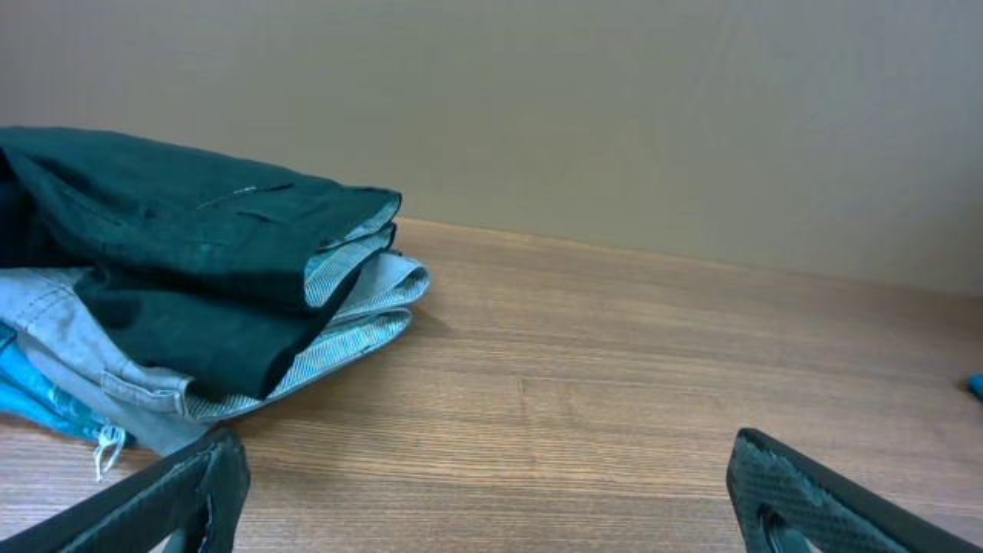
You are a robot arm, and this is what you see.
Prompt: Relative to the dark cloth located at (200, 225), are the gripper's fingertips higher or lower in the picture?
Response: Lower.

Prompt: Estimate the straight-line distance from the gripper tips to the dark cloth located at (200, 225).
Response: 251 millimeters.

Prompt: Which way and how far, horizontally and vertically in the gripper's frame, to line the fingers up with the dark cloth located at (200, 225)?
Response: 163 millimeters to the left; 23 millimeters down.

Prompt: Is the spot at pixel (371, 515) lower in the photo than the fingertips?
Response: Yes.

